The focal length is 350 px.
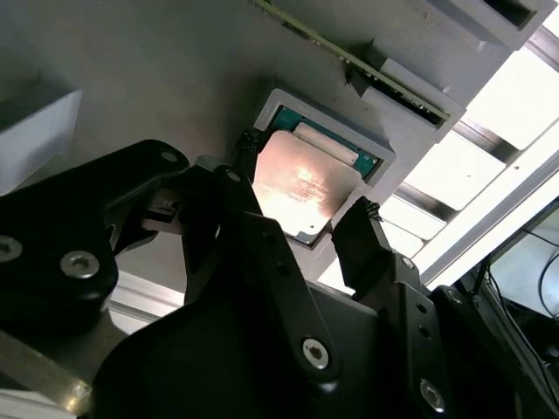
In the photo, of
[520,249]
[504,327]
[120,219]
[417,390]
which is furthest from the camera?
[520,249]

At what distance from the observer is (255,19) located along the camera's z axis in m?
0.125

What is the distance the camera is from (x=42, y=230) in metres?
0.066

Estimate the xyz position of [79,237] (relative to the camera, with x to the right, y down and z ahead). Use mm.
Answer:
(-39, 6, 68)

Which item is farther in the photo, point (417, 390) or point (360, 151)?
point (360, 151)

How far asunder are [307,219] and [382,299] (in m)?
0.061

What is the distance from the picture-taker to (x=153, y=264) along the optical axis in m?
0.194

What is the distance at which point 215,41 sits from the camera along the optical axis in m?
0.129

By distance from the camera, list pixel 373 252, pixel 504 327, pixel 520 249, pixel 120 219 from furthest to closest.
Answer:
pixel 520 249 > pixel 504 327 > pixel 373 252 > pixel 120 219

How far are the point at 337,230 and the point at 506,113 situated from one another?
0.296 ft

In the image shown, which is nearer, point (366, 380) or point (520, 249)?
point (366, 380)

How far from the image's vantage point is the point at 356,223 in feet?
0.469

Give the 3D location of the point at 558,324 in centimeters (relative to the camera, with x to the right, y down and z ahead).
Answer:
(119.9, 49.8, 146.4)

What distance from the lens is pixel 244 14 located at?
12.3cm

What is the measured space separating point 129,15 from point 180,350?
120 mm

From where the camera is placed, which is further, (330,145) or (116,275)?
(330,145)

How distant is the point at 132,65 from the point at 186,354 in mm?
117

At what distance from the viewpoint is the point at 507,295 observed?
124.3 cm

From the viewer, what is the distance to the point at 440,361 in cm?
7.6

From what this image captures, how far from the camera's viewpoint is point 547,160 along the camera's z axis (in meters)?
0.163

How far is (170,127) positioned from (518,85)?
0.148 metres

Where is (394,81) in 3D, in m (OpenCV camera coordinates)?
(0.038, -0.042, 0.114)

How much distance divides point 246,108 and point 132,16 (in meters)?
0.053
